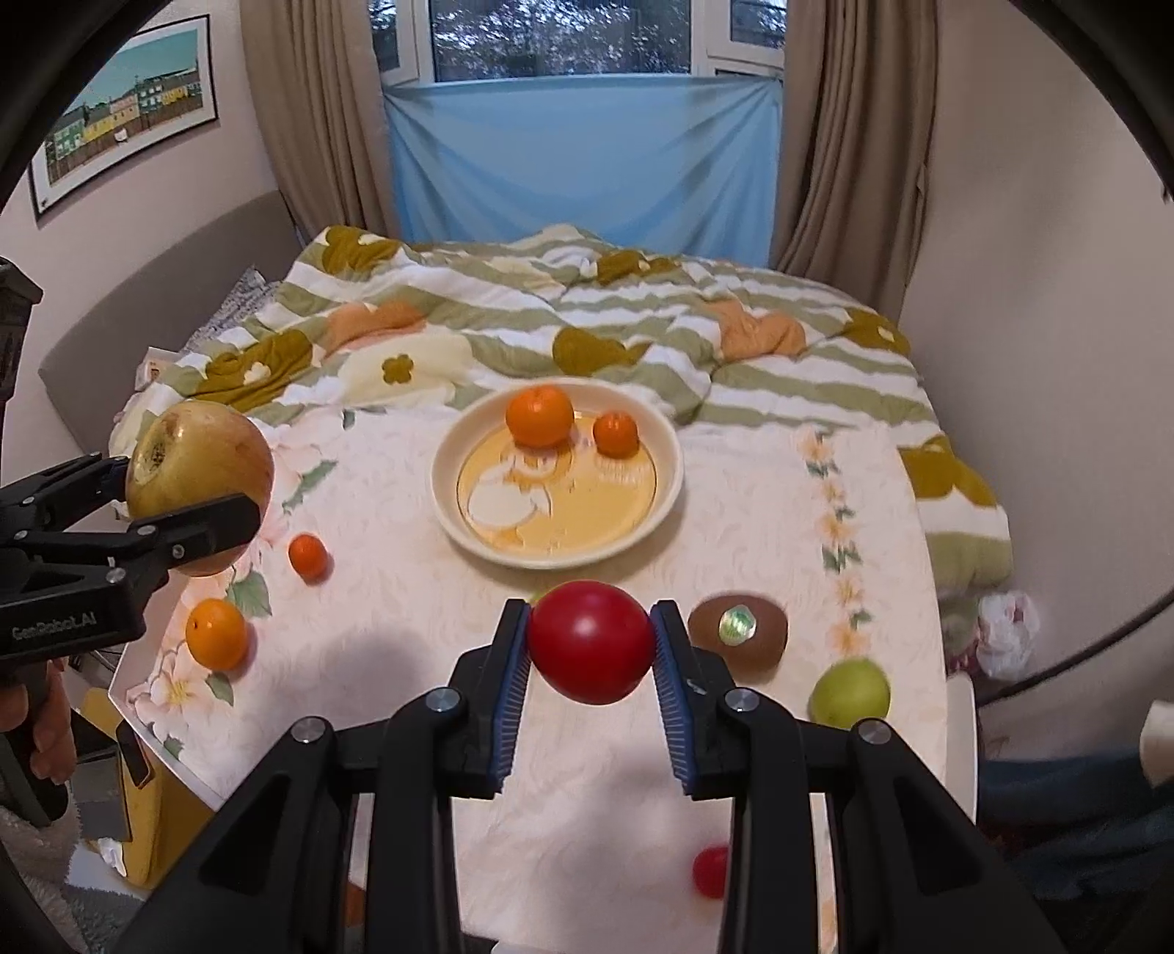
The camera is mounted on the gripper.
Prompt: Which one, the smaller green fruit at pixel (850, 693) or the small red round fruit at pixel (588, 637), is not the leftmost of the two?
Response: the smaller green fruit

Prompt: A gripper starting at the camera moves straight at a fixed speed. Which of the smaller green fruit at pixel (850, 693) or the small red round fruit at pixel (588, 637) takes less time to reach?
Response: the small red round fruit

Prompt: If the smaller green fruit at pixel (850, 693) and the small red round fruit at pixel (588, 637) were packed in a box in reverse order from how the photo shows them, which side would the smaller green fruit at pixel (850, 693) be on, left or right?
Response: left

